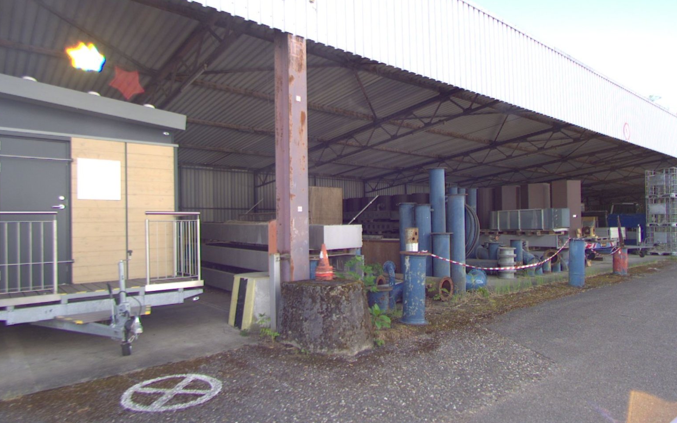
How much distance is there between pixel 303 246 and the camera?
655 cm

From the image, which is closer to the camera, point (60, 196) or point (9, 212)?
point (9, 212)

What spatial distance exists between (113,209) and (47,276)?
1184mm

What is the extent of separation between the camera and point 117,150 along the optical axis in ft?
20.5

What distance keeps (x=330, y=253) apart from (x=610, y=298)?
5358mm

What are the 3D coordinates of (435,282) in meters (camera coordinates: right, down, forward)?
(1.77, 1.25, 8.10)

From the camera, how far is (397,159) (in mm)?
22816

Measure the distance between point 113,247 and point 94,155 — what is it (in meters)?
1.28

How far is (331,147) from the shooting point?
1907 cm

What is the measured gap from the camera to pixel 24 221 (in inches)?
219

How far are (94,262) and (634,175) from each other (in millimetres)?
40294

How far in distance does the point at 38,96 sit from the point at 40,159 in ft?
2.66

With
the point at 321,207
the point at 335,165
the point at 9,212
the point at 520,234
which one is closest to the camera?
the point at 9,212

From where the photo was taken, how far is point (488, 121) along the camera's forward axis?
1734cm

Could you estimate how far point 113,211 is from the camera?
6208mm

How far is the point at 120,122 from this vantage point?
6.33m

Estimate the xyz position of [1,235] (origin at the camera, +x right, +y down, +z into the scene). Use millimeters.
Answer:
(-4164, 283, 5283)

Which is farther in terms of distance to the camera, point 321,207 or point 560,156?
point 560,156

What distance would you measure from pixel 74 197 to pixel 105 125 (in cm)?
108

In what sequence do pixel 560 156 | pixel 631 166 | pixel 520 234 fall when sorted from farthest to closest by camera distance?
pixel 631 166, pixel 560 156, pixel 520 234

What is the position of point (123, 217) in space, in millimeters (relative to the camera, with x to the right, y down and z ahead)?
(-3131, 81, 6284)

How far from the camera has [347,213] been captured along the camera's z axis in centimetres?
2058

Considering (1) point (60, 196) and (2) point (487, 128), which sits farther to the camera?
(2) point (487, 128)
